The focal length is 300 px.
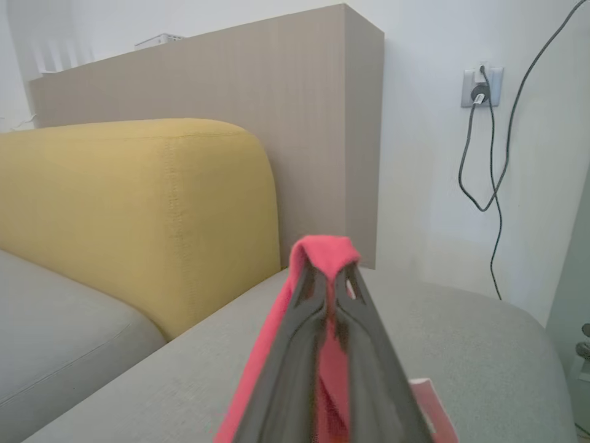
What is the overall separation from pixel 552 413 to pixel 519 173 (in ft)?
1.97

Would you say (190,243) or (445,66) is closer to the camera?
(190,243)

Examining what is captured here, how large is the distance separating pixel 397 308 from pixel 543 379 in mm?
216

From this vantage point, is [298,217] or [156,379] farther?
[298,217]

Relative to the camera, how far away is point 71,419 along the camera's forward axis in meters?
0.33

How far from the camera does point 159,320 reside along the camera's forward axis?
64.5 centimetres

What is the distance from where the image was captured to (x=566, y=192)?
25.35 inches

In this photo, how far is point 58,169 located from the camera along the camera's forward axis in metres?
0.75

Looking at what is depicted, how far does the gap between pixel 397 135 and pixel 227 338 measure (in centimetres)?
70.2

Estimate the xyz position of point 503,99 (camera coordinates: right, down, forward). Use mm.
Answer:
(502, -296, 677)

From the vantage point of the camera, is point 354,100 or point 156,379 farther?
point 354,100

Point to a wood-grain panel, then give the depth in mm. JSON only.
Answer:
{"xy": [304, 92], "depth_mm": 687}

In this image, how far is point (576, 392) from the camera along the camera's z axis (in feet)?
1.71

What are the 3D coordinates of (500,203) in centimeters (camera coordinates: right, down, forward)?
(54.2, -4.9, 73.4)

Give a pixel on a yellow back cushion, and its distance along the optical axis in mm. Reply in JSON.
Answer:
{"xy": [120, 210], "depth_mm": 626}

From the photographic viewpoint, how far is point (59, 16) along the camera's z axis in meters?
1.49

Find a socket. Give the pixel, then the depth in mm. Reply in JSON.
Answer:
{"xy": [482, 87], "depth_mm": 687}

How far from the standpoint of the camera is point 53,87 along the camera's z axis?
1283mm

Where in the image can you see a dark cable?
(491, 185)

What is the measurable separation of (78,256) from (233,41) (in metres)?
0.64

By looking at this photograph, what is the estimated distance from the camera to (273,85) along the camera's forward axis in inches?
28.50
